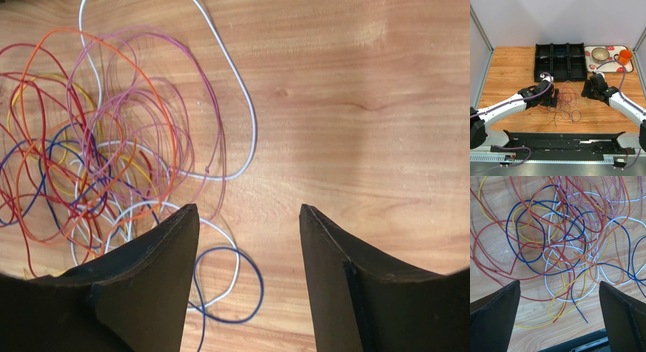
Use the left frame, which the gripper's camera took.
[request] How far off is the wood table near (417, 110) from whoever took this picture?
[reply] The depth is 190 millimeters.
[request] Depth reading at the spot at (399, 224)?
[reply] The spot at (399, 224) sits about 209 millimeters away.
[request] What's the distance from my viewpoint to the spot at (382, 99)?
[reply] About 195 millimeters.
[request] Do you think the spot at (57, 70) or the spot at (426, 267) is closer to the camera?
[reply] It looks like the spot at (426, 267) is nearer.
